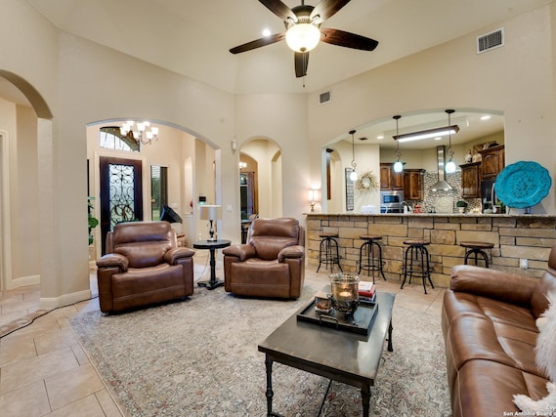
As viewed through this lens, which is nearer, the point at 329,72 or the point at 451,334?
the point at 451,334

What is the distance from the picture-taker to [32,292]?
158 inches

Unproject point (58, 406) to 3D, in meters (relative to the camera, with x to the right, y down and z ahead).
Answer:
(-1.36, 1.22, 1.67)

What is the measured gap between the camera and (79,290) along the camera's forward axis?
11.7 feet

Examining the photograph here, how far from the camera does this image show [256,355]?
219 centimetres

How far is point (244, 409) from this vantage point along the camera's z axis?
1.62 m

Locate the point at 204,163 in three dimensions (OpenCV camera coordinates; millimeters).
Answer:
(-1878, -1149, 6948)

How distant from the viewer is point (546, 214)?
340 centimetres

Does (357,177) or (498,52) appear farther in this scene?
(357,177)

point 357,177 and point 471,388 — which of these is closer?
point 471,388

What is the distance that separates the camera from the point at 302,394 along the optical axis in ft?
5.71

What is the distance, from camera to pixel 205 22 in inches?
166

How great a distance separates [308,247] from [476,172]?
213 inches

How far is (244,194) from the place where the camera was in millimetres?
8572

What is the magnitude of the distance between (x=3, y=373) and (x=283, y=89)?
5.54 m

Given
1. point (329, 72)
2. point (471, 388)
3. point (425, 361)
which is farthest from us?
point (329, 72)

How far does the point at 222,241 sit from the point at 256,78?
332 centimetres

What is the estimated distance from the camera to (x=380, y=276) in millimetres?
4606

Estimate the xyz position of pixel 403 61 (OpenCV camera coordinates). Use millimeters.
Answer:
(2059, -2435, 4532)

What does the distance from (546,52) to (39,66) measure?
6.09 m

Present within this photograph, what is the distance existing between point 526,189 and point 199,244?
4.35 m

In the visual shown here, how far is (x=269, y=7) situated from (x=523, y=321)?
317 centimetres

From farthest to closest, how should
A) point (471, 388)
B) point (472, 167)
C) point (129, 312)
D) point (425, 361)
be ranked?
point (472, 167) → point (129, 312) → point (425, 361) → point (471, 388)
